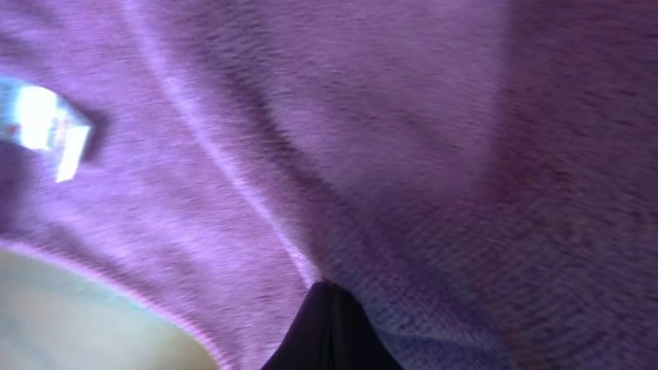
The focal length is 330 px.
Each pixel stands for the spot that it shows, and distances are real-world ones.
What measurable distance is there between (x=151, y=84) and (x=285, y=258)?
0.253 feet

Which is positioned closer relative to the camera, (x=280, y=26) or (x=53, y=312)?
(x=280, y=26)

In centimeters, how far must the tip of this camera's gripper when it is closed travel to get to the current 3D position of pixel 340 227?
3.0

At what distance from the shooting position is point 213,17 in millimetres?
105

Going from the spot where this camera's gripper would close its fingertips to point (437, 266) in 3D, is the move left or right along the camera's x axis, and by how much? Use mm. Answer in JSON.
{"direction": "right", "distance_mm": 39}

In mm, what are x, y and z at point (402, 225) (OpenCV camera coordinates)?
(26, 15, 115)

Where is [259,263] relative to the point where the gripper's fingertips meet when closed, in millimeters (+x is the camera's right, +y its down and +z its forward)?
(-25, -4, 34)

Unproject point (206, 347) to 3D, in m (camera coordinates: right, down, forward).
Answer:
(-0.052, 0.071, 0.143)

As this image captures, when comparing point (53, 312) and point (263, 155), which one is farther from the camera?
point (53, 312)

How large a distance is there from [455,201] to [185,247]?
10.1 centimetres

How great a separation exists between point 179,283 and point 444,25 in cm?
13.4

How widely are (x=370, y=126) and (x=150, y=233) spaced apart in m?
0.092

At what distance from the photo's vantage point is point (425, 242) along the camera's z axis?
0.115 m

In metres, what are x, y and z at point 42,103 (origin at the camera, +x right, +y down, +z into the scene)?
(-0.098, -0.028, 0.114)

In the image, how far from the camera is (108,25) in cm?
10.7

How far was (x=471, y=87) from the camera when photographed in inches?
4.16

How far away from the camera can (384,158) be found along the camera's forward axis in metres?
0.112

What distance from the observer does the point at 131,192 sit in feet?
0.404

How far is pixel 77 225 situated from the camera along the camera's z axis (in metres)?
0.128

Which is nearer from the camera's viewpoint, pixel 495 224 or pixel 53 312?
pixel 495 224

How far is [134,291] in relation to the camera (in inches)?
5.34

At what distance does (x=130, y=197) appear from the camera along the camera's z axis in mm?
124

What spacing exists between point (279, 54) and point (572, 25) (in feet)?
0.296

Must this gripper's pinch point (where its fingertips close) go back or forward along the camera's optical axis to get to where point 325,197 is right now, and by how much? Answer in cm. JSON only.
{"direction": "forward", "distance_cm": 2.1}

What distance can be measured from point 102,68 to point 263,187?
0.067 meters
